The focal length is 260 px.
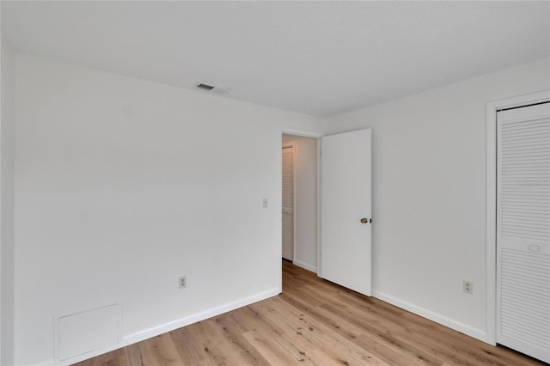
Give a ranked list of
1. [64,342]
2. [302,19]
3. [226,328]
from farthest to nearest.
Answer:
[226,328] > [64,342] > [302,19]

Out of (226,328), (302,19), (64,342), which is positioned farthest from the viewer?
(226,328)

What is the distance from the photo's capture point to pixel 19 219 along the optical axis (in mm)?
1857

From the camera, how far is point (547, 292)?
2012mm

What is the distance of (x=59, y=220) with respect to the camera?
200 cm

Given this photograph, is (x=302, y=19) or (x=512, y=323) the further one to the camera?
(x=512, y=323)

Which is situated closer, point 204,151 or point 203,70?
point 203,70

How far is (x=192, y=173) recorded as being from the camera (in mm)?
2641

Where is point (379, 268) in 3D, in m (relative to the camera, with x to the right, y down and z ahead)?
(1.27, 1.04, 3.18)

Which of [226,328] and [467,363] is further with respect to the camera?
[226,328]

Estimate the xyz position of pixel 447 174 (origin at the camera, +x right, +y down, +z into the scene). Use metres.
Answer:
(1.69, -0.08, 2.57)

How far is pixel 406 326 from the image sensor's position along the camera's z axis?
2551mm

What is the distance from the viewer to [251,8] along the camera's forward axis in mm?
1398

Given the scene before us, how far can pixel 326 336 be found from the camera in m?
2.39

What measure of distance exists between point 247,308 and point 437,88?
121 inches

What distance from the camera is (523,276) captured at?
2.13 m

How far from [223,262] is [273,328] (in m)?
0.84

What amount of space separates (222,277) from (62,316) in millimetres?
1349

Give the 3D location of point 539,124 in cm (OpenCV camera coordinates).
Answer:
(208, -46, 206)

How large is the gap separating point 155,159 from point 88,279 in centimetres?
112

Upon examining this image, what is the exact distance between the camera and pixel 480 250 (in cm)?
235

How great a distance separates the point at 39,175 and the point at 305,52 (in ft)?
7.05

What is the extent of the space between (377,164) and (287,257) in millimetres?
2403
